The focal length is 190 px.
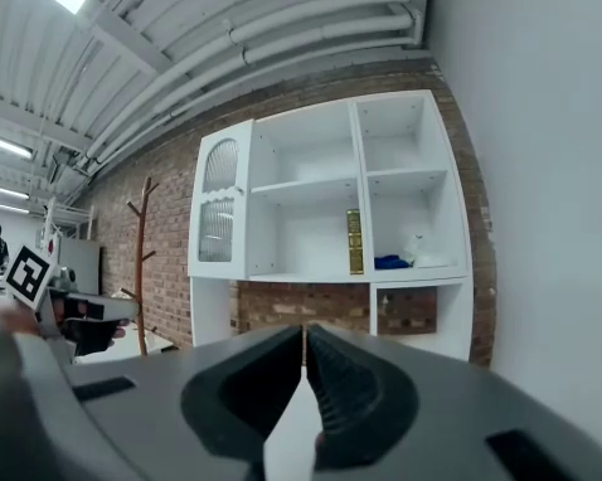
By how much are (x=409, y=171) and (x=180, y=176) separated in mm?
1502

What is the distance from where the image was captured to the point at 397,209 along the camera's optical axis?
72.1 cm

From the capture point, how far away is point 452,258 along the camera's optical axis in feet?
1.575

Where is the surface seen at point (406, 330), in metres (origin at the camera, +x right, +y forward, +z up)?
(0.453, 0.722, -0.394)

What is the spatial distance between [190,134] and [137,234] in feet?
3.426

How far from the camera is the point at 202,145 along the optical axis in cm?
78.2

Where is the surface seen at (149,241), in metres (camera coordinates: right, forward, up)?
(-1.251, 1.335, -0.015)

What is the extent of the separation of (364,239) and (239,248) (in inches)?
16.13

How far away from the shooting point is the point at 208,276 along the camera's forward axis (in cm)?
68.0

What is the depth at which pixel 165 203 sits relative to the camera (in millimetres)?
1308

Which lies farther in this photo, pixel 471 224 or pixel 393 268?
pixel 471 224

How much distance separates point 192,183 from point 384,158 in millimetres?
1245

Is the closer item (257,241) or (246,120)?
(257,241)

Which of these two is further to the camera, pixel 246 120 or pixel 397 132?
pixel 246 120

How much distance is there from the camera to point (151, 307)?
4.120 feet

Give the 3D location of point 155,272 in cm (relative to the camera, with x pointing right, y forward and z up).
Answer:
(-112.6, 126.6, -25.7)

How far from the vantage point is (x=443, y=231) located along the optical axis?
54.7cm

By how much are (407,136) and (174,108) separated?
1.746 m

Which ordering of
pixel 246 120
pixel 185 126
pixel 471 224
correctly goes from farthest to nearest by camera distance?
pixel 185 126
pixel 246 120
pixel 471 224

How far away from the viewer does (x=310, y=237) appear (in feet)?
2.716

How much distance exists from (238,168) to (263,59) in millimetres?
912

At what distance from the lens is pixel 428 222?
0.675 meters

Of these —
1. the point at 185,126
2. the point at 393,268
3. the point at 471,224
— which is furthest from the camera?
the point at 185,126
